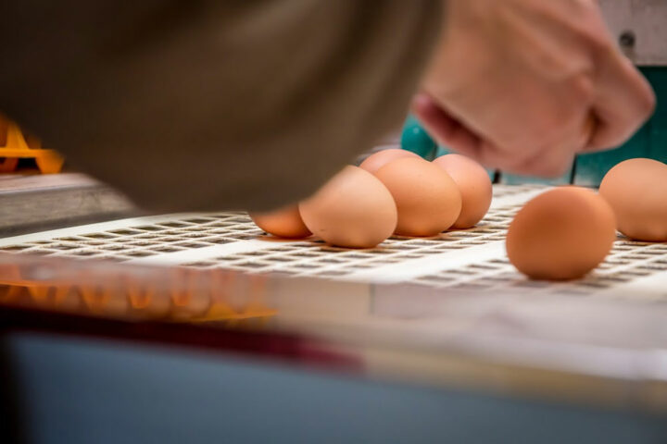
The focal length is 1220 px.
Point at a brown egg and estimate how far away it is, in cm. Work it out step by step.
Pixel: (561, 234)
Endpoints: (509, 256), (612, 212)
Apparent span = √((612 - 509)² + (256 - 212)²) = 112 px
Physical span ≈ 5.1 cm
Distance from the camera = focal length × physical span / apparent span = 1220 × 5.1 / 112 = 55.6 cm
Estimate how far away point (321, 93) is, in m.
0.335
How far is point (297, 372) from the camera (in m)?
0.390
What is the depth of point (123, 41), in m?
0.323
